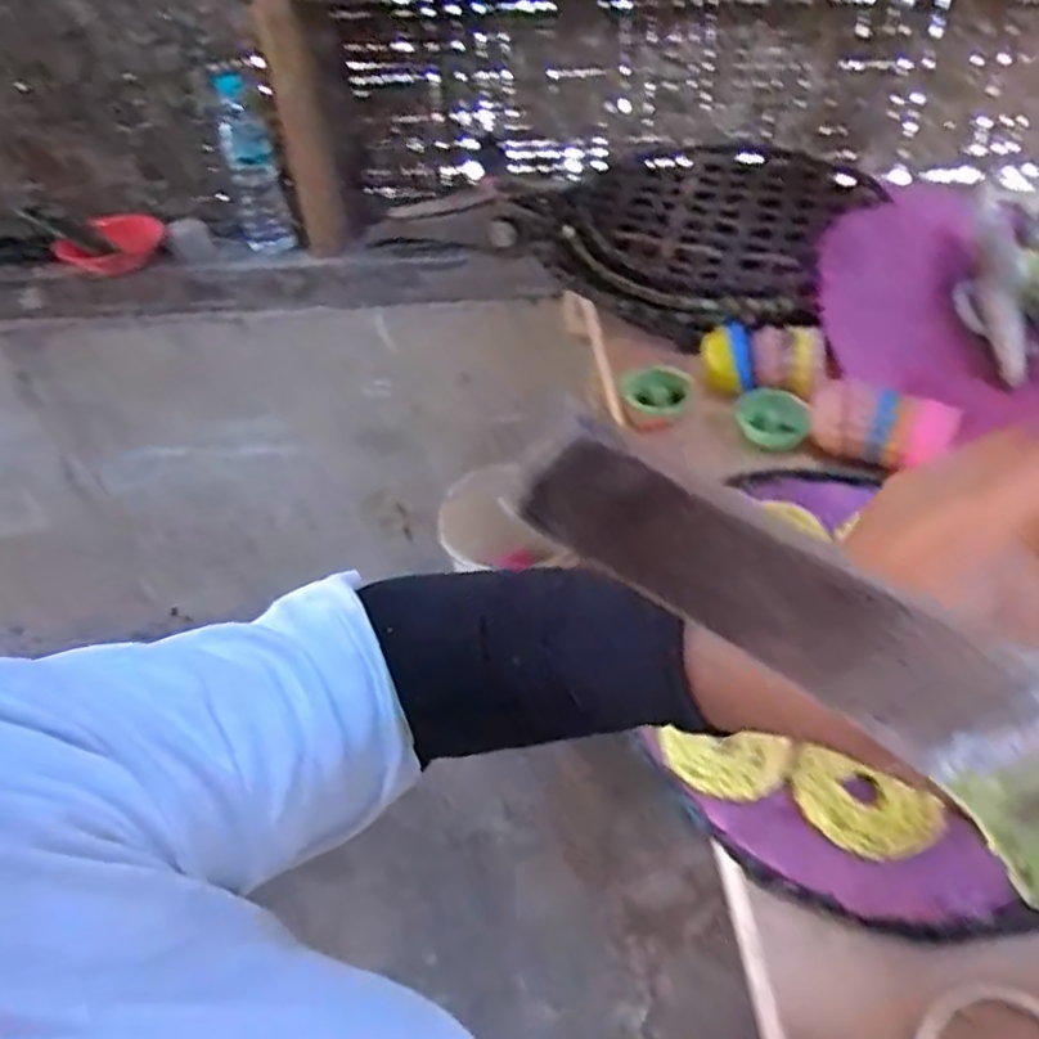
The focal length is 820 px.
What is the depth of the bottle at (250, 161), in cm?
126.2
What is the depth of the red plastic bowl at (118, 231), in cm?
128.5
